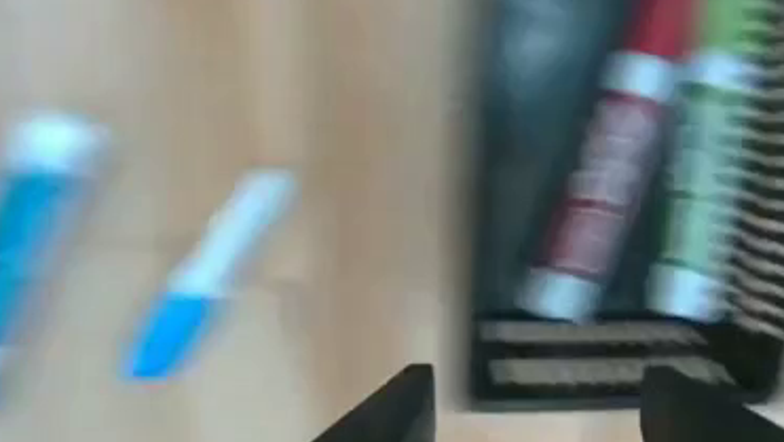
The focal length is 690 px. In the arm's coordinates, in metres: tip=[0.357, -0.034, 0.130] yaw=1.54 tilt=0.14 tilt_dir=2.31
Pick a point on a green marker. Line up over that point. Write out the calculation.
Green marker: pixel (704, 127)
Going straight down, the gripper lands at: (463, 218)
Offset right in the picture ≈ 0.080 m
Offset up in the picture ≈ 0.032 m
Picture right, in the arm's axes = (cos(yaw), sin(yaw)) = (cos(1.54), sin(1.54)) = (0.031, 1.000)
Picture up, in the arm's axes = (-sin(yaw), cos(yaw)) = (-1.000, 0.031)
Move = offset right × picture right + offset up × picture up = 0.080 × (0.031, 1.000) + 0.032 × (-1.000, 0.031) = (-0.030, 0.081) m
Target = tip + move = (0.357, -0.034) + (-0.030, 0.081) = (0.327, 0.047) m
Distance to move = √((-0.030)² + 0.081²) = 0.086 m
Lined up before moving (within 0.02 m)? 0.086 ≥ 0.02, so no
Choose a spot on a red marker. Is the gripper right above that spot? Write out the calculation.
Red marker: pixel (609, 138)
Going straight down, the gripper lands at: (463, 218)
Offset right in the picture ≈ 0.047 m
Offset up in the picture ≈ 0.029 m
Picture right, in the arm's axes = (cos(yaw), sin(yaw)) = (cos(1.54), sin(1.54)) = (0.031, 1.000)
Picture up, in the arm's axes = (-sin(yaw), cos(yaw)) = (-1.000, 0.031)
Move = offset right × picture right + offset up × picture up = 0.047 × (0.031, 1.000) + 0.029 × (-1.000, 0.031) = (-0.028, 0.048) m
Target = tip + move = (0.357, -0.034) + (-0.028, 0.048) = (0.329, 0.014) m
Distance to move = √((-0.028)² + 0.048²) = 0.056 m
Lined up (within 0.02 m)? 0.056 ≥ 0.02, so no
